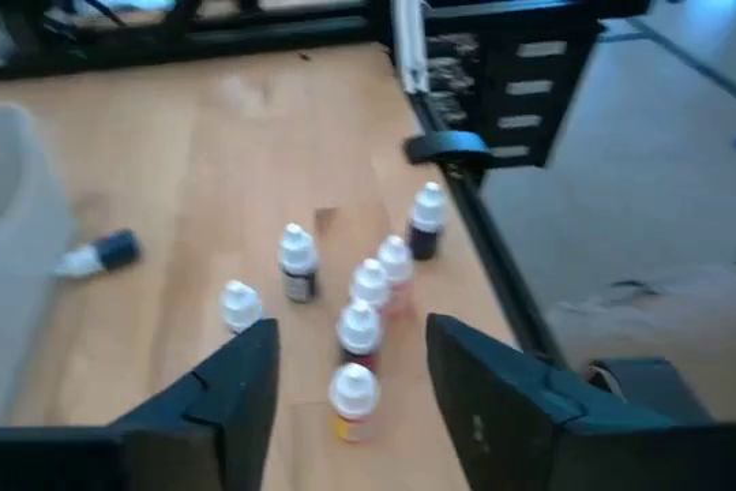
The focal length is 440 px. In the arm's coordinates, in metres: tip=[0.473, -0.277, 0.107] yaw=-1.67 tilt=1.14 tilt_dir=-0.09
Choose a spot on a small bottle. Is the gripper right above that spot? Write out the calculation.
Small bottle: at (355, 393)
Spot straight below the gripper: (338, 475)
Gap right in the image ≈ 0.005 m
Gap up in the image ≈ 0.016 m
Image right, in the arm's axes = (cos(yaw), sin(yaw)) = (cos(-1.67), sin(-1.67)) = (-0.099, -0.995)
Image up, in the arm's axes = (-sin(yaw), cos(yaw)) = (0.995, -0.099)
Move = gap right × image right + gap up × image up = 0.005 × (-0.099, -0.995) + 0.016 × (0.995, -0.099) = (0.015, -0.007) m
Goal = tip + move = (0.473, -0.277) + (0.015, -0.007) = (0.488, -0.284) m
Length of the move = √(0.015² + (-0.007)²) = 0.017 m
Lined up (within 0.02 m)? 0.017 < 0.02, so yes
